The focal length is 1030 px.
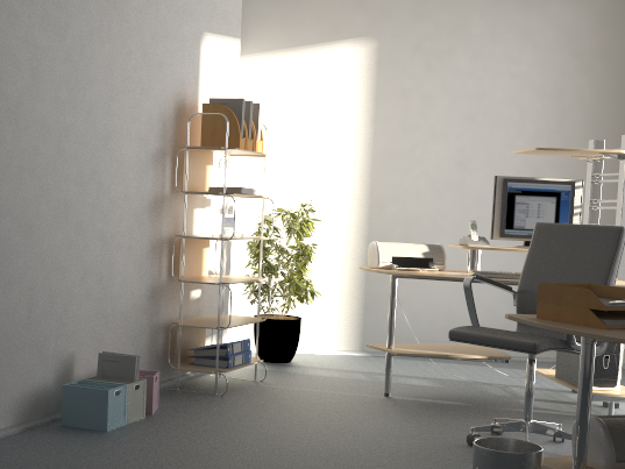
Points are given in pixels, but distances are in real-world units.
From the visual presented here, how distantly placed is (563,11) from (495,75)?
2.28 feet

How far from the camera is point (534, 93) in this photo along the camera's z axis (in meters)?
7.82

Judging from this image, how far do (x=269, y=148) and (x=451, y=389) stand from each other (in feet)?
7.57

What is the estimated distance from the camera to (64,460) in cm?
409

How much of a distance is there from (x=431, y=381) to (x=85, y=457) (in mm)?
3011

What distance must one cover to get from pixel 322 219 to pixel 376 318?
0.84 metres

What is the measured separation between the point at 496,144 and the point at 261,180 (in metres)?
1.77

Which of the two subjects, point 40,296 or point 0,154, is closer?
point 0,154

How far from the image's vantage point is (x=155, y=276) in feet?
18.9

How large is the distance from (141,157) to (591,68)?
12.7ft

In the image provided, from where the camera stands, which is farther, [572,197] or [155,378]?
[572,197]

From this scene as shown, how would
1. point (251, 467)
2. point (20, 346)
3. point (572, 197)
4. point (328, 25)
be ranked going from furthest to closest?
point (328, 25), point (572, 197), point (20, 346), point (251, 467)

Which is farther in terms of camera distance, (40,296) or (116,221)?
(116,221)

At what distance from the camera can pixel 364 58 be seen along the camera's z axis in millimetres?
7647

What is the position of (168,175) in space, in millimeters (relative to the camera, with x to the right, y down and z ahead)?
(-821, -336, 5851)

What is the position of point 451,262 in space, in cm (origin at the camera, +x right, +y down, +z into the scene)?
(103, 21, 778)

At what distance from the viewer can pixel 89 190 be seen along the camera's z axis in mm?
5057

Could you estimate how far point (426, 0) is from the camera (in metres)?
7.70

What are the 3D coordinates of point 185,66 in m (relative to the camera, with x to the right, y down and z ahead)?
(-0.74, -0.97, 6.00)

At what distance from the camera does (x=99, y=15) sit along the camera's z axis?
16.7 feet

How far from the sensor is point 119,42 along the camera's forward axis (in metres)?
5.27

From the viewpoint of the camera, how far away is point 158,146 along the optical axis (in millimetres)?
5728

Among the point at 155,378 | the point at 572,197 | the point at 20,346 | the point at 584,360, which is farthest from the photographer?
the point at 572,197
